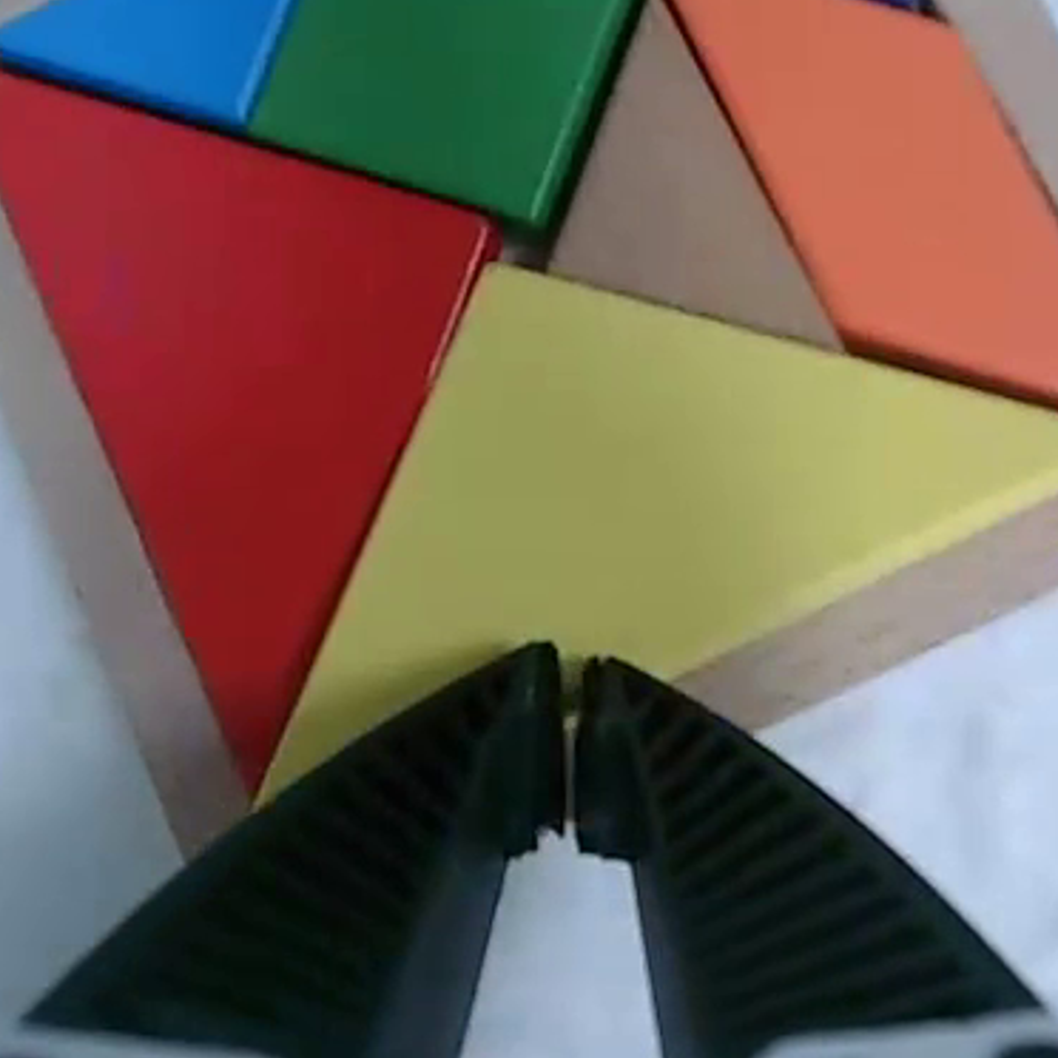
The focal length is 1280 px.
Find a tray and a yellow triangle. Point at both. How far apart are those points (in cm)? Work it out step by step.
Tray: pixel (63, 416), depth ≈ 14.8 cm
Yellow triangle: pixel (681, 476), depth ≈ 13.8 cm
Offset across the image ≈ 7.1 cm
Depth offset = 14.8 - 13.8 = 1.0 cm
Straight-line distance = √(offset across the image² + depth offset²) = √(7.1² + 1.0²) = 7.2 cm
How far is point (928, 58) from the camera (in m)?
0.14
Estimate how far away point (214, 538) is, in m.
0.14
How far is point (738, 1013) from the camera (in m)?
0.08
